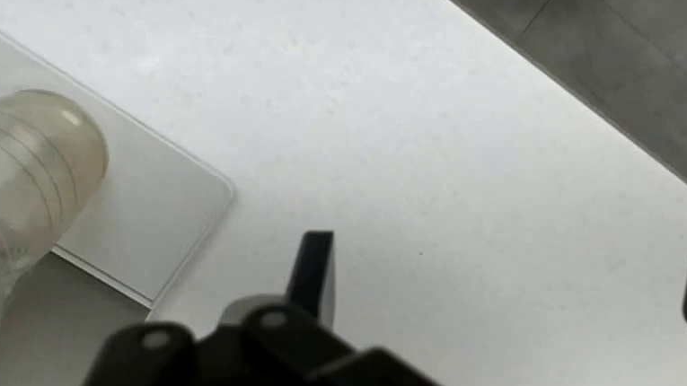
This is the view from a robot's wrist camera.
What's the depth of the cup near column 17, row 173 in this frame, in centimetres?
Approximately 27.6 cm
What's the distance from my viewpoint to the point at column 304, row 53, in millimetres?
Approximately 353 mm
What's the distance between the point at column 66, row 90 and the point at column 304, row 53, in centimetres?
Approximately 12.4 cm
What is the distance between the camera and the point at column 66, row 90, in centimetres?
Approximately 35.2 cm
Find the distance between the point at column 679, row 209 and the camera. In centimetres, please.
Approximately 37.4 cm
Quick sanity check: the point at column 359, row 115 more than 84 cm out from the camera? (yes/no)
No
